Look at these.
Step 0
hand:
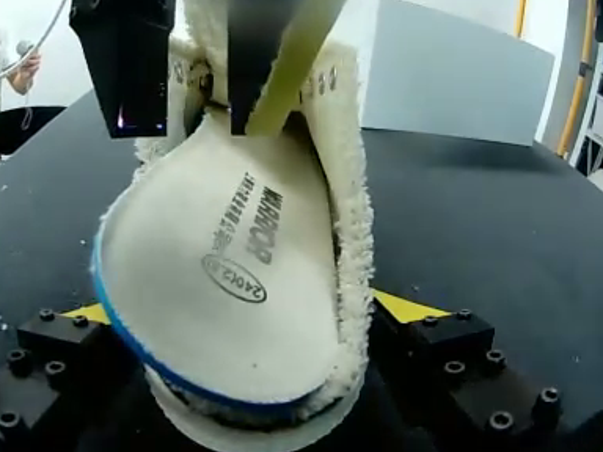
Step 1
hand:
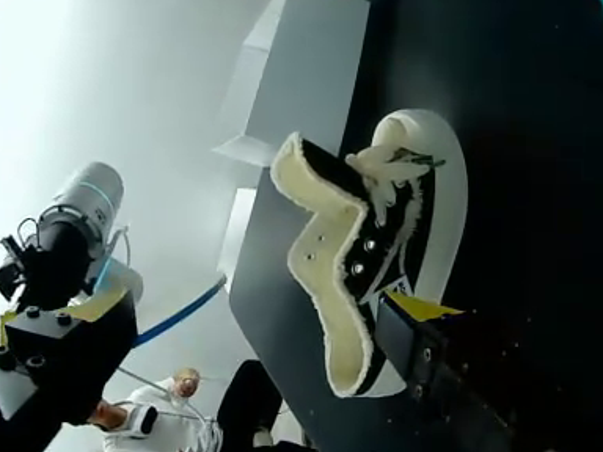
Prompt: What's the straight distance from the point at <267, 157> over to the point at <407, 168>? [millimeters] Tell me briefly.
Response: It comes to 369 millimetres.

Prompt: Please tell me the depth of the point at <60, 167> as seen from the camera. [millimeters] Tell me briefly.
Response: 1256 millimetres from the camera.

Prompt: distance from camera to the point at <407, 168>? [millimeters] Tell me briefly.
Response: The depth is 232 millimetres.

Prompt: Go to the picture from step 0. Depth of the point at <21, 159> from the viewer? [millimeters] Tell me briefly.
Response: 205 millimetres, roughly.

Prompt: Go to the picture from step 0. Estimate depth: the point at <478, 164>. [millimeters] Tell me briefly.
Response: The camera is 305 millimetres from the point at <478, 164>.

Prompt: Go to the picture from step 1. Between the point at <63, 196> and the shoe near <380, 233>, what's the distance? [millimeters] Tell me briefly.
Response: ~383 millimetres

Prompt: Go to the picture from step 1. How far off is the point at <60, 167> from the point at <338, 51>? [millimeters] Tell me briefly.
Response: I get 1454 millimetres.

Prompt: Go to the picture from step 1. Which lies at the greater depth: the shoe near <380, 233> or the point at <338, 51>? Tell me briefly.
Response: The point at <338, 51>, it's more distant.

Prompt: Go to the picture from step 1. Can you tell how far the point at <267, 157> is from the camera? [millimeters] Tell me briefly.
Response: The point at <267, 157> sits about 566 millimetres away.

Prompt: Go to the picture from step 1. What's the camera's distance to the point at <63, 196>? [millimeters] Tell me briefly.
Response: Around 348 millimetres.

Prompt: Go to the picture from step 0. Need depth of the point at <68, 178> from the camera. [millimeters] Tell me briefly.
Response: Close to 194 millimetres.

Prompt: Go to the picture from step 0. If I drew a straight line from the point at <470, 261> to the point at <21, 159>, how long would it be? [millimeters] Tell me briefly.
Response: Somewhere around 349 millimetres.

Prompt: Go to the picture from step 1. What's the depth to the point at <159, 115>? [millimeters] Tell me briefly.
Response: I'd estimate 1434 millimetres.

